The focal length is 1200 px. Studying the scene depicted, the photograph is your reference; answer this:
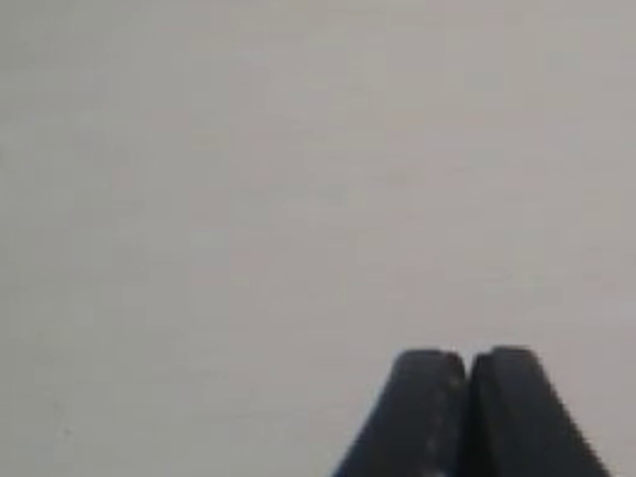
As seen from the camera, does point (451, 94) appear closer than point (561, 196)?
No

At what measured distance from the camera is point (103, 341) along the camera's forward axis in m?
0.41

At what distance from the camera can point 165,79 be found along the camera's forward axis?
21.03 inches

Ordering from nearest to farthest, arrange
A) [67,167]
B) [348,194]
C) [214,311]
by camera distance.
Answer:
[214,311] < [348,194] < [67,167]

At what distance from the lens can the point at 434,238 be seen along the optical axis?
1.400 ft

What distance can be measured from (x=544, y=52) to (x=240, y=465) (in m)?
0.24

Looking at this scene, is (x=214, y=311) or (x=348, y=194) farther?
(x=348, y=194)

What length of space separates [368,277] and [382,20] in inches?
7.05

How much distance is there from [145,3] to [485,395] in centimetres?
51.6

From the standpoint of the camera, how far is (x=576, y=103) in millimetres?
481

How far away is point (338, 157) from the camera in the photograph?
47.2 centimetres

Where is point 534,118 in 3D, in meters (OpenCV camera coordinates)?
(0.087, -0.048, 0.477)

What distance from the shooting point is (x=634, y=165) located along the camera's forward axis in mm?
445

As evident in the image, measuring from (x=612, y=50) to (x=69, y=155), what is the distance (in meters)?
0.23

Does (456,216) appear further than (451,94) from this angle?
No

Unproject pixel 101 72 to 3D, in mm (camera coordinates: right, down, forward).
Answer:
(-96, -74, 546)

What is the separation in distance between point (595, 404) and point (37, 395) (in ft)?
0.56

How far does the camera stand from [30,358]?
1.335 ft

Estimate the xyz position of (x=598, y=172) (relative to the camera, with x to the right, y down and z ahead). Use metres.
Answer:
(0.105, -0.024, 0.445)

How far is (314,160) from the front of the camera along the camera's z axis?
0.47 metres

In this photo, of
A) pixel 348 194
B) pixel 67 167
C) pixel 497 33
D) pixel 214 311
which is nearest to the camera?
pixel 214 311

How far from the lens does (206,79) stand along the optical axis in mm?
530

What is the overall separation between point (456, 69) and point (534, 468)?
43.2 centimetres
